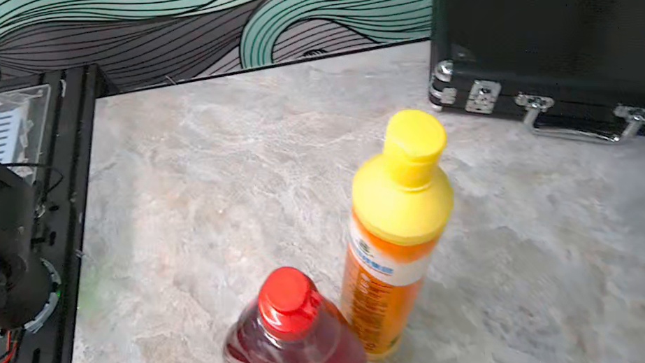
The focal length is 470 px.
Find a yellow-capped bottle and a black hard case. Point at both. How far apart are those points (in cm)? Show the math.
Yellow-capped bottle: at (403, 192), depth ≈ 23.6 cm
Black hard case: at (599, 44), depth ≈ 51.4 cm
Gap in the image plane ≈ 32.5 cm
Depth gap = 51.4 − 23.6 = 27.8 cm
Distance = √(gap in the image plane² + depth gap²) = √(32.5² + 27.8²) = 42.8 cm
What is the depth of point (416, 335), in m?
0.41
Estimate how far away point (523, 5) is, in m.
0.56
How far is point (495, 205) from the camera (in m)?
0.48
